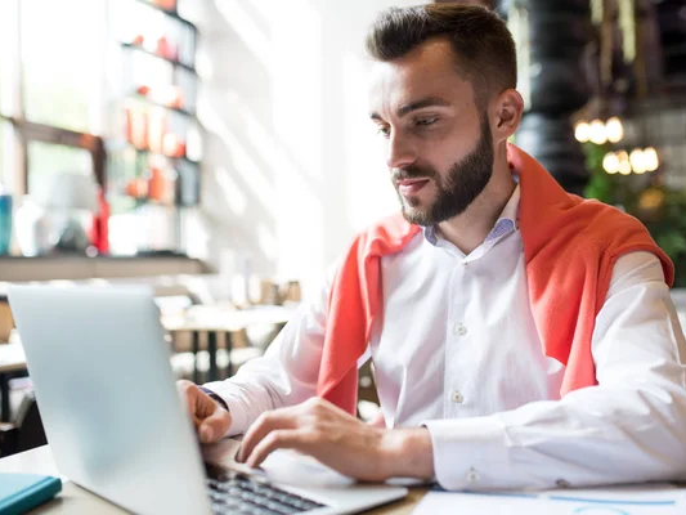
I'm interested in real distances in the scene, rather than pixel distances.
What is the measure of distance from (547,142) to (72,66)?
171 inches

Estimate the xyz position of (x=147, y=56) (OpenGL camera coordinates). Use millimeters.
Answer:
(-1761, 1813, -6483)

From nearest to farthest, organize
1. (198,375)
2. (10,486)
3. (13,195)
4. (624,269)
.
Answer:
1. (10,486)
2. (624,269)
3. (198,375)
4. (13,195)

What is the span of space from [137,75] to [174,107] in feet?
1.93

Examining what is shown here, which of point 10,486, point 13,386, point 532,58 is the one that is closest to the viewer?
point 10,486

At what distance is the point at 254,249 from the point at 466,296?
6167 mm

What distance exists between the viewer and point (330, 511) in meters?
0.70

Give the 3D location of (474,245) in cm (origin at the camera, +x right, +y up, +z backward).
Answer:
(23, 2, -128)

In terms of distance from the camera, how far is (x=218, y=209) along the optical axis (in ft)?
24.3

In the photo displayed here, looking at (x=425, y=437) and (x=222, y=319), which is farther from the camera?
(x=222, y=319)

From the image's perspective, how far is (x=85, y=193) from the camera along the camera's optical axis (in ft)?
16.4

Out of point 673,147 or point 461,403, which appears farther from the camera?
point 673,147

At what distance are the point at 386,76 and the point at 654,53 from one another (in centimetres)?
1298

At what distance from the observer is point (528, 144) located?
300 cm

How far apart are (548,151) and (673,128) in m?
13.3

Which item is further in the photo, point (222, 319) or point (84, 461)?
point (222, 319)

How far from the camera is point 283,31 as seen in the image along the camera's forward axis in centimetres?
719

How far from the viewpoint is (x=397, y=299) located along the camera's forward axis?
4.24 ft

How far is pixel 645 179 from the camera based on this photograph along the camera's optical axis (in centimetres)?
1423

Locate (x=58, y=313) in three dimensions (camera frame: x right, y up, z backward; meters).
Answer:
(-0.29, -0.06, -0.73)

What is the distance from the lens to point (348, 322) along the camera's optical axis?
126 centimetres

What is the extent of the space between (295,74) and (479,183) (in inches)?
244

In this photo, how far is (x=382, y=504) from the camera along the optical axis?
74 centimetres
